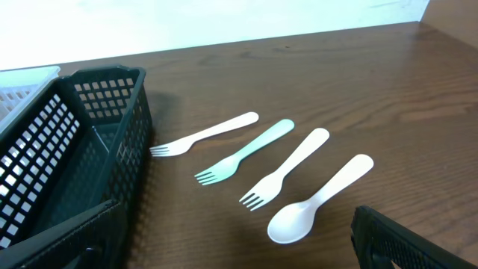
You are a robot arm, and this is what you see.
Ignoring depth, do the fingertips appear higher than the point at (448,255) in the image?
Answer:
Yes
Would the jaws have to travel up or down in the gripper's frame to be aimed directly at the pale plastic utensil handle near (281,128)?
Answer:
Down
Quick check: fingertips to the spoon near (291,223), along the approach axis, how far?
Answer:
10.8 cm
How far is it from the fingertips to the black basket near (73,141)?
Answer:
33.1 cm
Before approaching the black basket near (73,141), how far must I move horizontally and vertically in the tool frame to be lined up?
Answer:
Left: 22.9 cm and down: 7.8 cm
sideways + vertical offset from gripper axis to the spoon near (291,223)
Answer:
Right: 5.3 cm and down: 10.8 cm
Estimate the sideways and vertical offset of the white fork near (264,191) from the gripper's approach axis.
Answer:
Right: 3.0 cm and down: 9.9 cm
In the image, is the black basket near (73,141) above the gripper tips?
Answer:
Yes
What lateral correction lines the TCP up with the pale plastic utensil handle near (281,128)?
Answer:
Right: 6.1 cm
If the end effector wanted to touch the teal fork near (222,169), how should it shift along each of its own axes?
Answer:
Left: 1.8 cm, down: 9.1 cm and forward: 17.9 cm
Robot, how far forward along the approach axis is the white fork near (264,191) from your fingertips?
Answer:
14.6 cm
